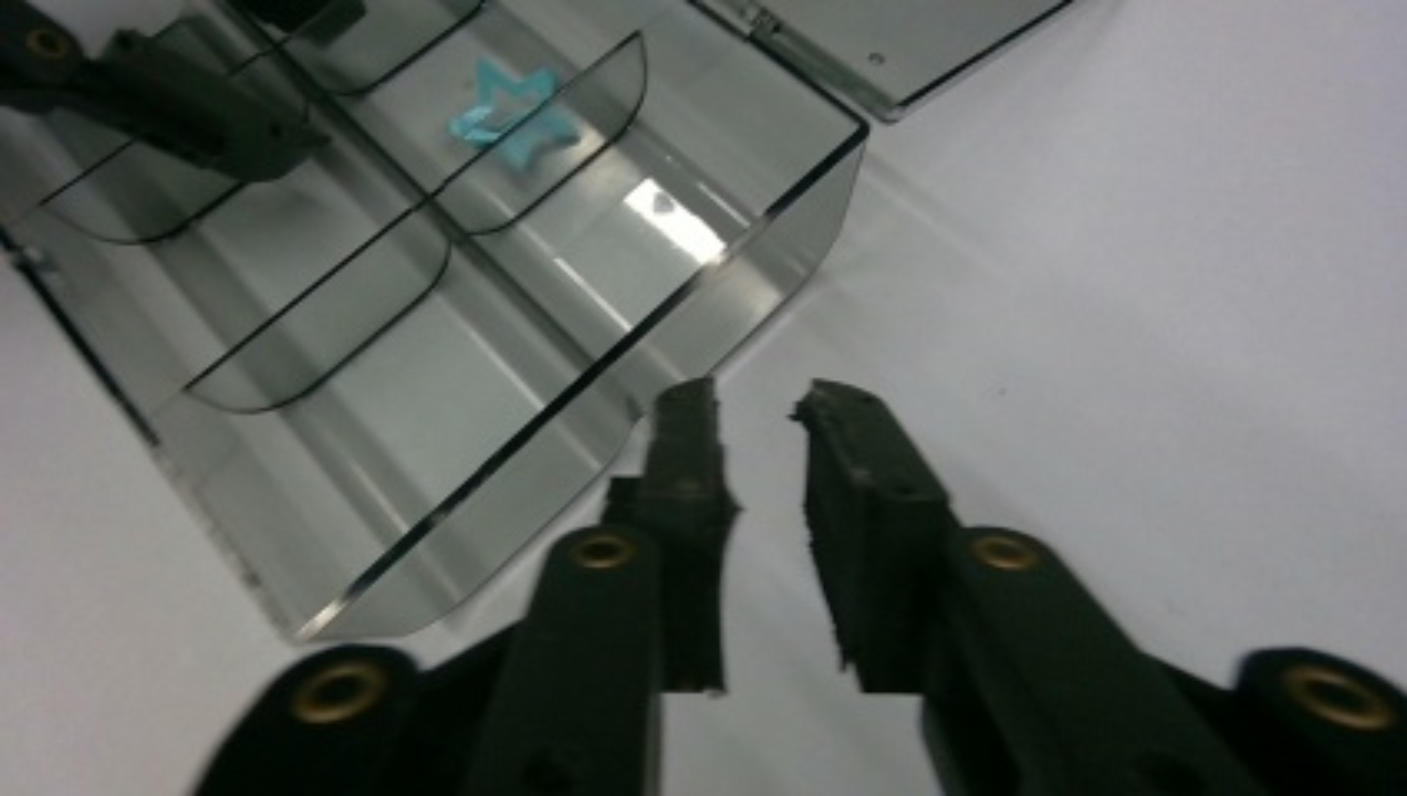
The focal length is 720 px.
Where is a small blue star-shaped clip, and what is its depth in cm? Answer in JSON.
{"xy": [509, 97], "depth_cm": 18.0}
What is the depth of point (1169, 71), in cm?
17.9
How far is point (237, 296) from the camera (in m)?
0.170
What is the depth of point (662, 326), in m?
0.118
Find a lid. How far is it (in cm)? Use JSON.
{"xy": [887, 48], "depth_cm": 18.6}
